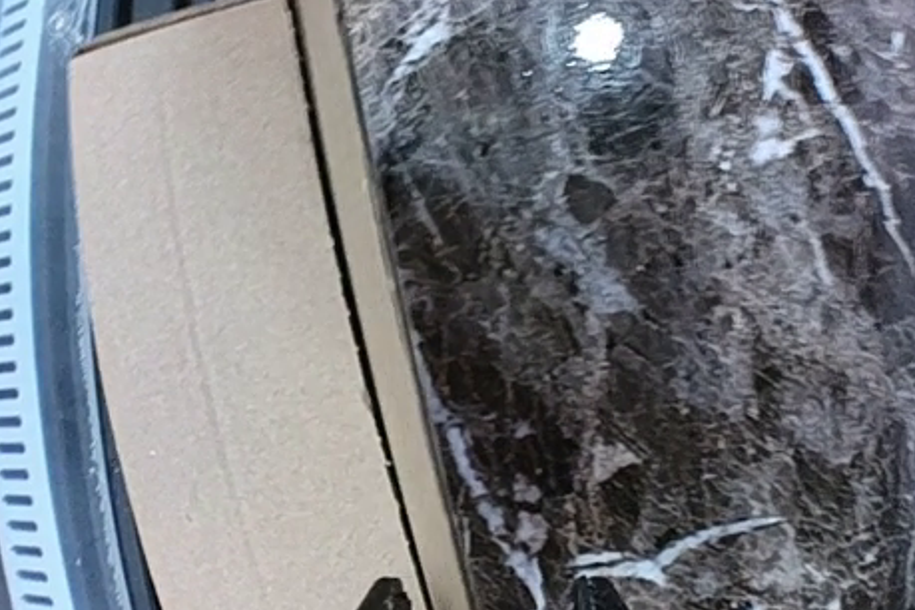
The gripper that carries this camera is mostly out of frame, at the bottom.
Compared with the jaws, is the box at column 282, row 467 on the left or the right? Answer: Left
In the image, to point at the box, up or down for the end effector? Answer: Up
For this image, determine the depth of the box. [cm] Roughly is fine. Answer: 10 cm
